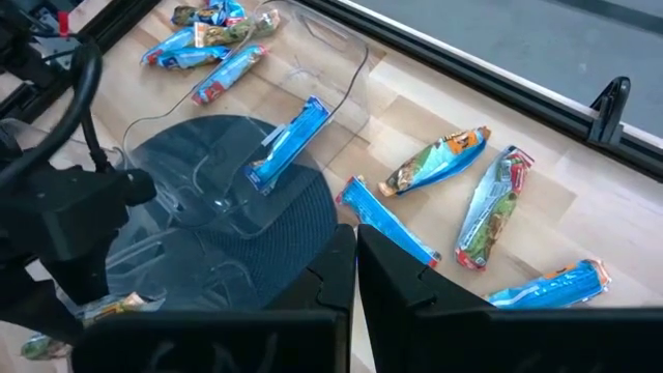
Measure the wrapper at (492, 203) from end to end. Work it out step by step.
True size ≈ 13.0 cm
Endpoints: (462, 265), (519, 149)
Size in pixels = √((519 − 462)² + (265 − 149)²) = 129 px
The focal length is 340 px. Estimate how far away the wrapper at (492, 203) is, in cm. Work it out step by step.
Depth = focal length × true size / size in pixels = 340 × 13.0 / 129 = 34.3 cm
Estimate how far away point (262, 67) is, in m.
0.500
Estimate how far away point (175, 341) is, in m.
0.034
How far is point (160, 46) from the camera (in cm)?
54.2
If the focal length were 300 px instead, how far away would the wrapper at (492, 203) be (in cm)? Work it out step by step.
Depth = focal length × true size / size in pixels = 300 × 13.0 / 129 = 30.2 cm
